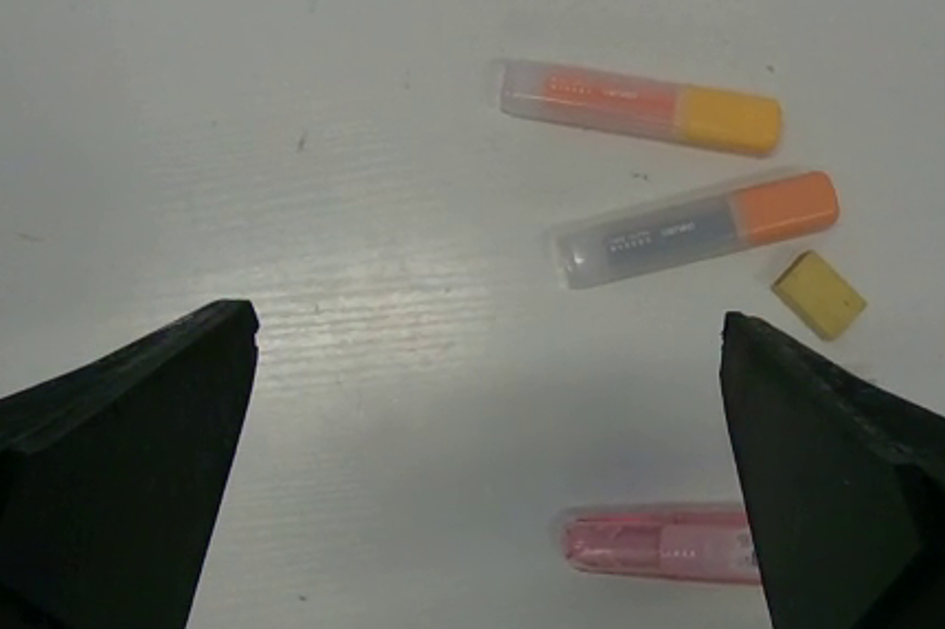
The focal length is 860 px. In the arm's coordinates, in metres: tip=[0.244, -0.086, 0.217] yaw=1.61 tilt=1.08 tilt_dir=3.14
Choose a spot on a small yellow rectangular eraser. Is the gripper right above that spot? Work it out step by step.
Small yellow rectangular eraser: at (812, 288)
Spot straight below the gripper: (462, 372)
Gap right in the image ≈ 0.142 m
Gap up in the image ≈ 0.034 m
Image right, in the arm's axes = (cos(yaw), sin(yaw)) = (cos(1.61), sin(1.61)) = (-0.039, 0.999)
Image up, in the arm's axes = (-sin(yaw), cos(yaw)) = (-0.999, -0.039)
Move = gap right * image right + gap up * image up = 0.142 * (-0.039, 0.999) + 0.034 * (-0.999, -0.039) = (-0.040, 0.141) m
New position = tip + move = (0.244, -0.086) + (-0.040, 0.141) = (0.204, 0.055) m
Length of the move = sqrt((-0.040)^2 + 0.141^2) = 0.147 m
Lined up (within 0.02 m)? 0.147 >= 0.02, so no
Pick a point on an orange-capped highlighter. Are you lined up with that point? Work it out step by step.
Orange-capped highlighter: at (696, 115)
Spot straight below the gripper: (462, 372)
Gap right in the image ≈ 0.094 m
Gap up in the image ≈ 0.105 m
Image right, in the arm's axes = (cos(yaw), sin(yaw)) = (cos(1.61), sin(1.61)) = (-0.039, 0.999)
Image up, in the arm's axes = (-sin(yaw), cos(yaw)) = (-0.999, -0.039)
Move = gap right * image right + gap up * image up = 0.094 * (-0.039, 0.999) + 0.105 * (-0.999, -0.039) = (-0.109, 0.090) m
New position = tip + move = (0.244, -0.086) + (-0.109, 0.090) = (0.135, 0.004) m
Length of the move = sqrt((-0.109)^2 + 0.090^2) = 0.141 m
Lined up (within 0.02 m)? 0.141 >= 0.02, so no
